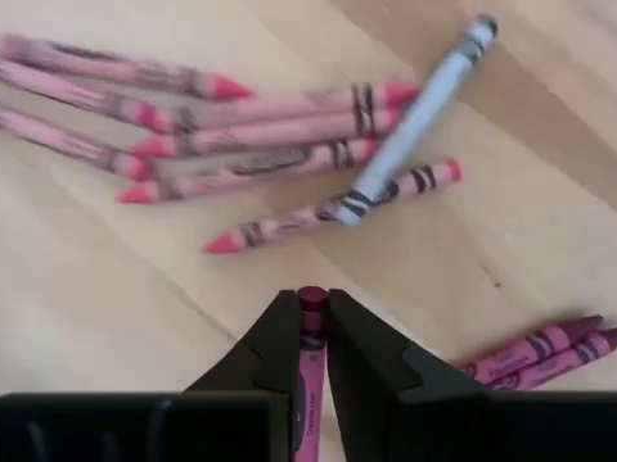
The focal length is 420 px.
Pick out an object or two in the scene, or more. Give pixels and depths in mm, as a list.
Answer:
- pinkish-red crayon [310, 353]: 101 mm

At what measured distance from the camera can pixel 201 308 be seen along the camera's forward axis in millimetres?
155

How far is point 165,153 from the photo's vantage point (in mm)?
142

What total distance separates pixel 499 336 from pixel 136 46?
0.17 meters

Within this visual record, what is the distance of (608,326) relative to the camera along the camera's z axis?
6.07 inches

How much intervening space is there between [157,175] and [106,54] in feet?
0.15

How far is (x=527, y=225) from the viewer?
0.15 m

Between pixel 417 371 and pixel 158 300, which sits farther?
pixel 158 300

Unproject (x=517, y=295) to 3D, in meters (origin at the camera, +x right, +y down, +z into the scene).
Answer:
(0.074, 0.023, 0.153)

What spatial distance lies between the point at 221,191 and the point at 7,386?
12.3cm

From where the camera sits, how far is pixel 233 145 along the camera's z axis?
0.14 meters

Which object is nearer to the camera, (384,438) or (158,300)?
(384,438)

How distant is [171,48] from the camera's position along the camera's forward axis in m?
0.14

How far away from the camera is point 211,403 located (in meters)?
0.03

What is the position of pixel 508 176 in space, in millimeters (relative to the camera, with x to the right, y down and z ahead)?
(68, -19, 148)

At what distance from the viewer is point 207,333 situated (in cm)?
15.6

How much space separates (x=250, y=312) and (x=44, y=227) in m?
0.09
